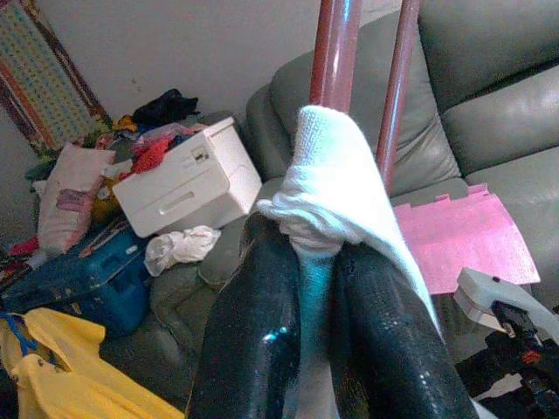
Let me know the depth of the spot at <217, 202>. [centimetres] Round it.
108 centimetres
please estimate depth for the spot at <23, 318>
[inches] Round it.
27 inches
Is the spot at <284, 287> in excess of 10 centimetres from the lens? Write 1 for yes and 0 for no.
0
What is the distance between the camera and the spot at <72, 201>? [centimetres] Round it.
122 centimetres
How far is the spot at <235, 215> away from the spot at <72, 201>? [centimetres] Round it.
59 centimetres
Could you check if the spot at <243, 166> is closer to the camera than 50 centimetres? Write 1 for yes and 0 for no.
0
